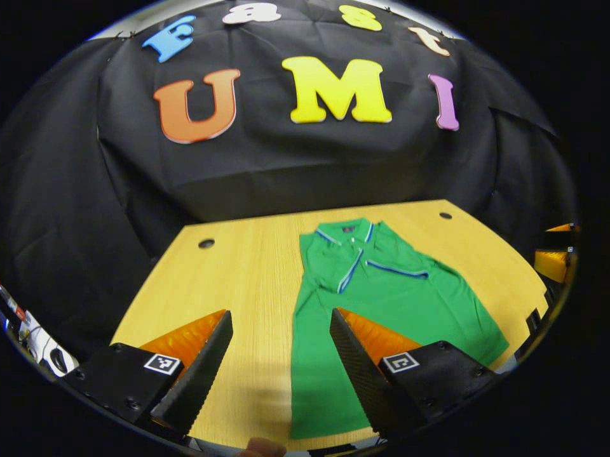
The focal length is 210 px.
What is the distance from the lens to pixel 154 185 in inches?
22.07

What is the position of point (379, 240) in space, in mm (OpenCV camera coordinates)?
(201, 35, 523)

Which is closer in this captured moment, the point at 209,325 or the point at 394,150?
the point at 209,325

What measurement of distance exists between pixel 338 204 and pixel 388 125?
0.377 m

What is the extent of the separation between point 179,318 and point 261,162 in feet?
1.772

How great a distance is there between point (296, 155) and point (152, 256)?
75.1 cm

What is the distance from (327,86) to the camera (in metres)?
0.501

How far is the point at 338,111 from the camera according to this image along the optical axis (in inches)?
21.54

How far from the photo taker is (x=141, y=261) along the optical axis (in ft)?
2.046

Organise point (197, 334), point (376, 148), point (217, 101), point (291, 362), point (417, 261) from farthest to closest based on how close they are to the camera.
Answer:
point (376, 148)
point (217, 101)
point (417, 261)
point (291, 362)
point (197, 334)

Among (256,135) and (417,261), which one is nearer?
(417,261)

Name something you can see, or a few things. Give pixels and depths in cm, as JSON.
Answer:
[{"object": "wooden desk", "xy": [248, 278], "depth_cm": 42.0}]

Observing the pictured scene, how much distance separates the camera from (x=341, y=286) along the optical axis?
1.237 feet

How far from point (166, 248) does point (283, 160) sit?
2.010 feet

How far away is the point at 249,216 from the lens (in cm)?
68.9

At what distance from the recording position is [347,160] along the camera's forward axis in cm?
63.1

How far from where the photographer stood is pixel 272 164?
60.9 cm

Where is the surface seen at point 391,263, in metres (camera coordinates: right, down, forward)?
(0.198, 0.088, 0.430)
